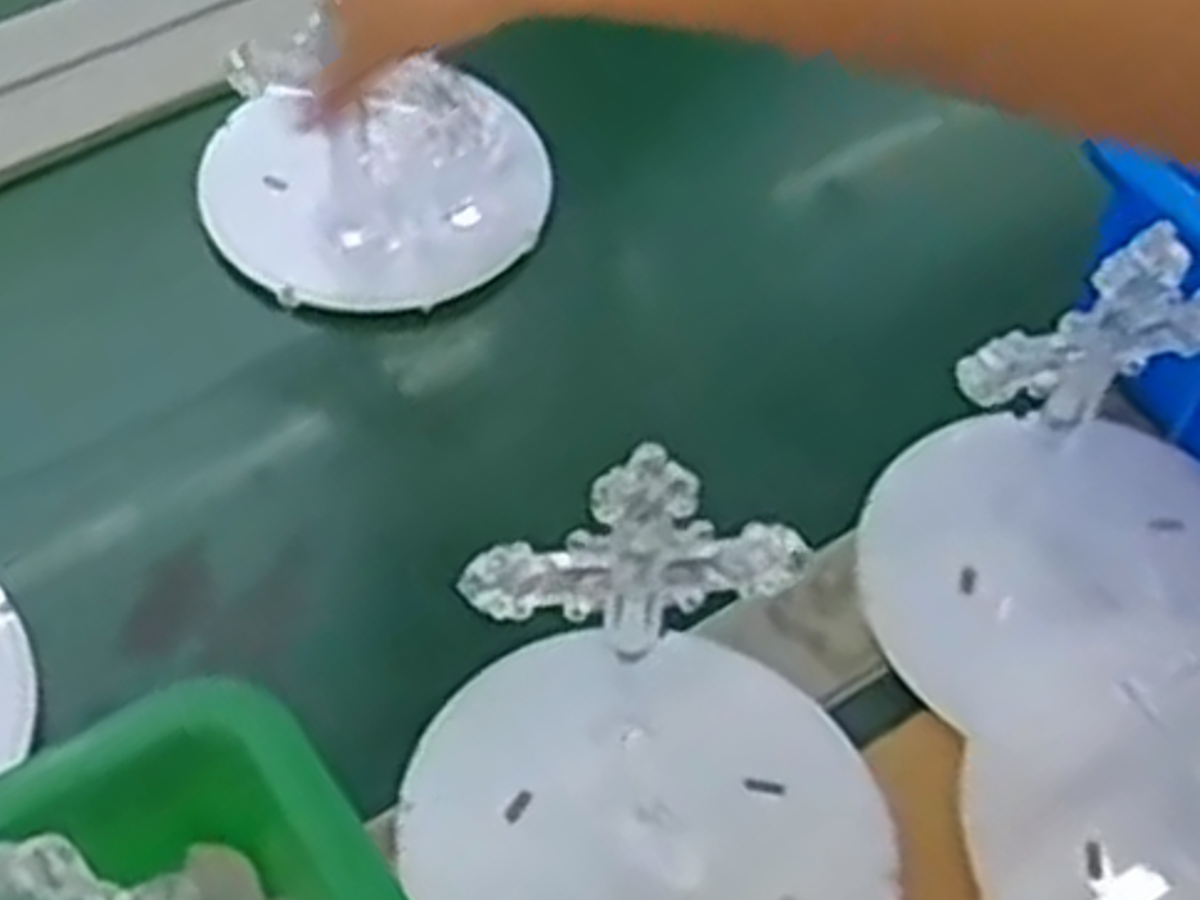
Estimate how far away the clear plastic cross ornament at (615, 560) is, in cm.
42.2
